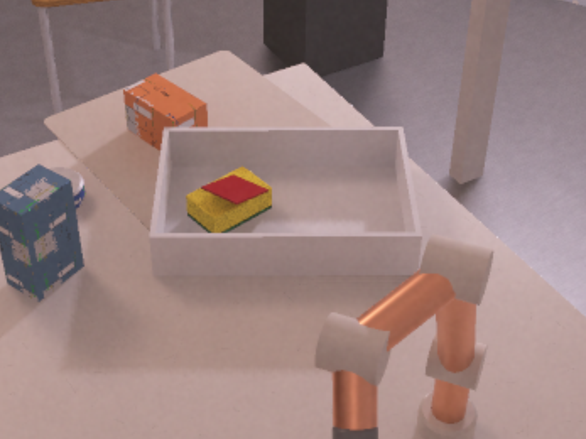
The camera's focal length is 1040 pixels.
> Which one is closer up, the box @ <37, 232> or the point at <480, 355>? Reply in plain English.
The point at <480, 355> sits closer.
> Estimate the distance from the camera to the sponge @ <223, 210>. Use meters. Reply in plain English.
About 1.54 m from the camera.
> Give me the range from the camera to the point at <453, 304>. Use meters. Reply in plain English.
Somewhere near 1.02 m.
> Could you estimate how far the point at <161, 201> is from the camera in meters? Reply in plain English.
1.53 m, roughly.
